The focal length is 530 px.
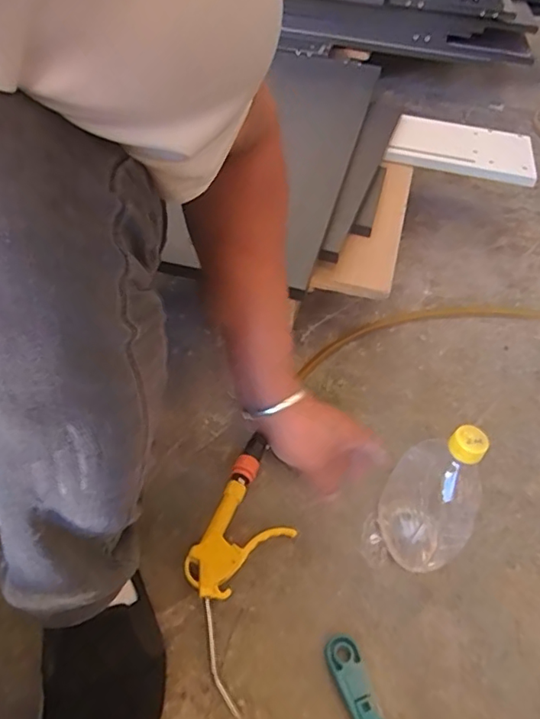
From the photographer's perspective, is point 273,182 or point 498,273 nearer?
point 273,182

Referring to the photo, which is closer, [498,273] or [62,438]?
[62,438]

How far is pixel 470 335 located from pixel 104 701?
0.68 m

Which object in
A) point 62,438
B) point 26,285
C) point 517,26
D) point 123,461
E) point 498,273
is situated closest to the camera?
point 26,285

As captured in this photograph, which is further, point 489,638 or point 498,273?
point 498,273

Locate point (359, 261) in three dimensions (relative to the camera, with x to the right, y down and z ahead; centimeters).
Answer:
(12.6, -13.9, 73.7)

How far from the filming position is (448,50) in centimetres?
139.6

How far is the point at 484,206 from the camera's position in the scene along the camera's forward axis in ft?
3.64

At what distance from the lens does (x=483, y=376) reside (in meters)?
0.77

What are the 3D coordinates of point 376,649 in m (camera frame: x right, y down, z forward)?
(0.104, 0.281, 0.511)

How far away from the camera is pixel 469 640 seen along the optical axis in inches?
20.46

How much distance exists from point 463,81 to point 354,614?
156.1 centimetres

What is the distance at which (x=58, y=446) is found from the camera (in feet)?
0.72

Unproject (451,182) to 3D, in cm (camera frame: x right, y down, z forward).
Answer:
(40.2, -39.1, 114.9)

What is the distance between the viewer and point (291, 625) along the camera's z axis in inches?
20.46

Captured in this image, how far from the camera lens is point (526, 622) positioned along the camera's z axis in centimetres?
53.3

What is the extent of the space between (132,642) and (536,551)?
436 millimetres

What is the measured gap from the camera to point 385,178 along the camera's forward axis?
2.930 feet

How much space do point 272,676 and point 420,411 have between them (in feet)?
1.24

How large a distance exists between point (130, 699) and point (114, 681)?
0.02 metres

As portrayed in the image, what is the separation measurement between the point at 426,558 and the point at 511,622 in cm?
10.0

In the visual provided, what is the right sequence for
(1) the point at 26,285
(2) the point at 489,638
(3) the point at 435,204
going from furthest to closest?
(3) the point at 435,204
(2) the point at 489,638
(1) the point at 26,285

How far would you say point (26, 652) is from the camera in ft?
1.61
